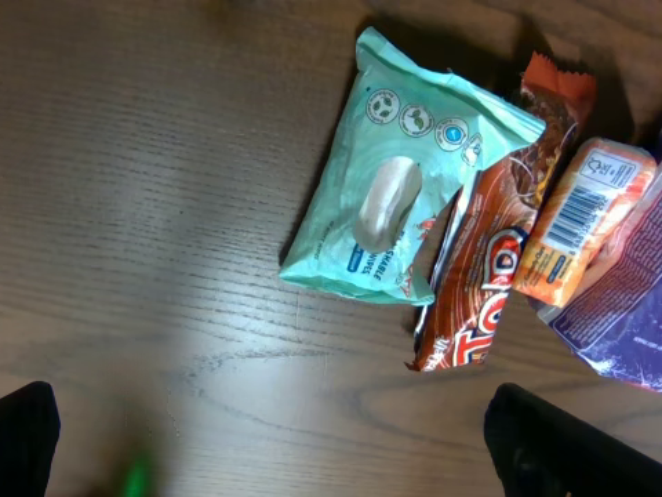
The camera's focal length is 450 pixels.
### How far is the purple packet @ [630, 325] from the end of the gripper fingers? Round it. Tell me briefly.
The purple packet @ [630, 325] lies roughly 20 cm from the fingertips.

